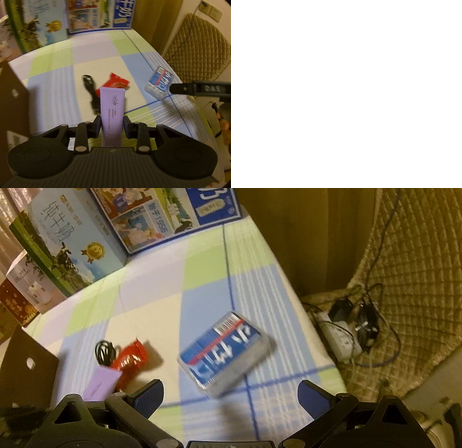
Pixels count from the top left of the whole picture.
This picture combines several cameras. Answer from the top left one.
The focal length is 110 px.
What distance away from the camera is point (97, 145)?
0.602 feet

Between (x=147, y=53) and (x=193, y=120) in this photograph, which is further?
(x=147, y=53)

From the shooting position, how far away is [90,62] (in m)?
0.30

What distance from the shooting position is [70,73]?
267 millimetres

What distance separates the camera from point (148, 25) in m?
0.58

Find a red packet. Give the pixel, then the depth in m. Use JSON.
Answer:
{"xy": [117, 83], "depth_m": 0.229}

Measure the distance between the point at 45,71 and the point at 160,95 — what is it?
311 millimetres

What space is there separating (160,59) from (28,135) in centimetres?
43.8

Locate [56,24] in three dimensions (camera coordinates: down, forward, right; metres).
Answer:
(-0.236, 0.286, -0.197)

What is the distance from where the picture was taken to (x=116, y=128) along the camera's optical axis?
132mm

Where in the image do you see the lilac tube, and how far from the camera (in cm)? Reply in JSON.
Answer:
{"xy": [112, 110], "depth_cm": 12.8}

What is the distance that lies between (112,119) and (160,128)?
0.200 feet

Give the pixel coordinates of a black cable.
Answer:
[89, 89]

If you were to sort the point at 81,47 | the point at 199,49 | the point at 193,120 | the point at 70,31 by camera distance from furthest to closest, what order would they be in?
1. the point at 199,49
2. the point at 70,31
3. the point at 81,47
4. the point at 193,120

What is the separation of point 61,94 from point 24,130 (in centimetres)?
12.2

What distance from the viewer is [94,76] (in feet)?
0.88

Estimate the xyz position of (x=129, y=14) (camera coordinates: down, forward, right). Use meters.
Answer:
(-0.336, 0.375, 0.074)

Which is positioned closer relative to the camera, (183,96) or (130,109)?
(130,109)

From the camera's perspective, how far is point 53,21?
0.886 ft

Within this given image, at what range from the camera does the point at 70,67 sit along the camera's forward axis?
0.914ft
